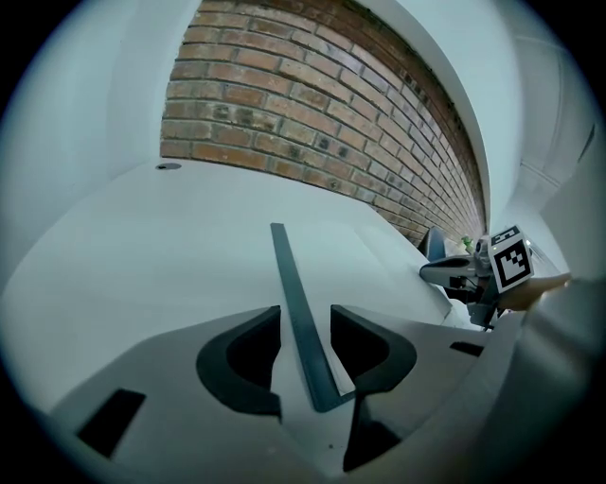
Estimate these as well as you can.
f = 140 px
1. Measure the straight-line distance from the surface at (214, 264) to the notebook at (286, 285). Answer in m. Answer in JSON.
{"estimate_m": 0.071}
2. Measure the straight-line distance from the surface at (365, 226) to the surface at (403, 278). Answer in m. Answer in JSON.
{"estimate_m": 0.168}
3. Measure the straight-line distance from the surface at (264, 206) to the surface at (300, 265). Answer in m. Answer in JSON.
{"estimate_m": 0.139}
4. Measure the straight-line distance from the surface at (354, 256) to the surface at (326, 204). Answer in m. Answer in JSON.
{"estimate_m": 0.200}
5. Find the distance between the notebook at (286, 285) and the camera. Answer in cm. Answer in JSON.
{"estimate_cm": 13.4}
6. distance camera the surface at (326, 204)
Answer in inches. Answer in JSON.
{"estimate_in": 14.7}
